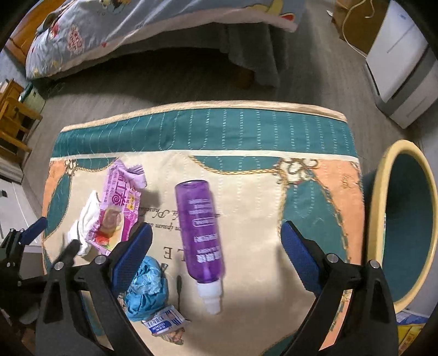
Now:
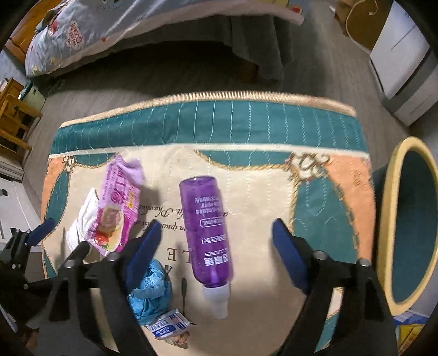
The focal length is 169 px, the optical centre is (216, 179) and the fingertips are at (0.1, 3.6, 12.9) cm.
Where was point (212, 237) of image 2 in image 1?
[204, 236]
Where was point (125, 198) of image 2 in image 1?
[126, 200]
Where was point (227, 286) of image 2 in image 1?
[219, 282]
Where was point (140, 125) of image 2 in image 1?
[139, 131]
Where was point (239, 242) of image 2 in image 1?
[230, 241]
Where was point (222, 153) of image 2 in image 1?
[215, 158]
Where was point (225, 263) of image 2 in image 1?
[217, 260]
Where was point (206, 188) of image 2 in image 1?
[199, 191]
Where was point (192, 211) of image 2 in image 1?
[187, 212]
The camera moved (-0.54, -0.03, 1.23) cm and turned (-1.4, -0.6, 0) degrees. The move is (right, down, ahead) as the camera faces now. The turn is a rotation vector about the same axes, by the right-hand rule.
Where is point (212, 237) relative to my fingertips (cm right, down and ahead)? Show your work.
In image 1: (204, 236)
Lens distortion: small
Corrected for the turn = (204, 236) rotated by (1.4, 0.6, 0) degrees = (206, 231)
Disparity in x = 206 - 212 = -6 px, too small to triangulate
Estimated depth: about 12.2 cm
Right of the camera: about -0.3 cm
Down from the camera: about 4.4 cm
Offset = (right, down, depth) - fingertips = (-0.3, 4.4, 12.2) - (0.1, 3.6, 12.9) = (-0.4, 0.8, -0.7) cm
Is that point where the fingertips would close? yes
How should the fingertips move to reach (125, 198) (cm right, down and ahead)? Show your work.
In image 1: (126, 200)
Lens distortion: too large to triangulate
Estimated depth: about 14.4 cm
Right of the camera: about -8.7 cm
Down from the camera: about 1.8 cm
Offset = (right, down, depth) - fingertips = (-8.7, 1.8, 14.4) - (0.1, 3.6, 12.9) = (-8.8, -1.8, 1.5) cm
Is that point where the fingertips would close? no
